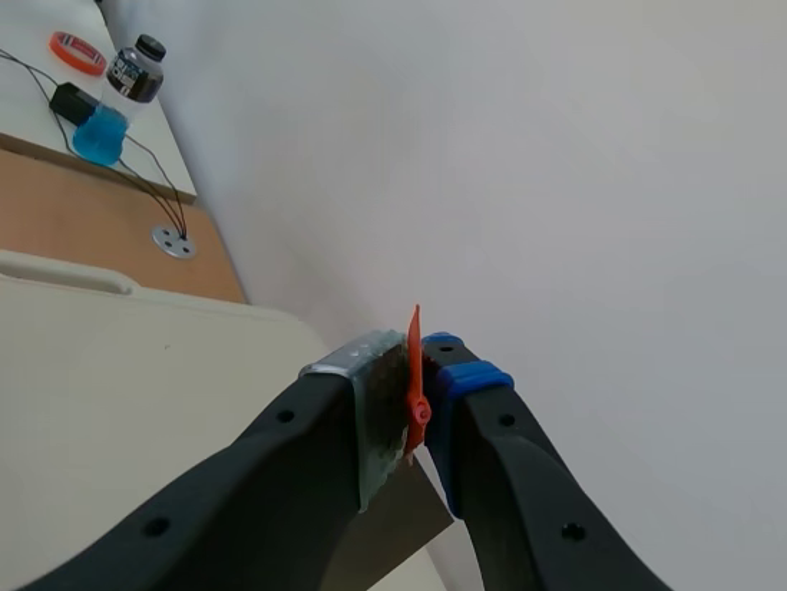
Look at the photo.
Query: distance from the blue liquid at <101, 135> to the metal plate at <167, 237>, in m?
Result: Just about 0.186 m.
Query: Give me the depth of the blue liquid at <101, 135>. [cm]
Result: Its depth is about 90.1 cm.
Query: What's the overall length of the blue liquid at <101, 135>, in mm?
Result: It comes to about 89 mm.
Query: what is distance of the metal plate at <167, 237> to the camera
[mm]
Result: Roughly 943 mm from the viewpoint.
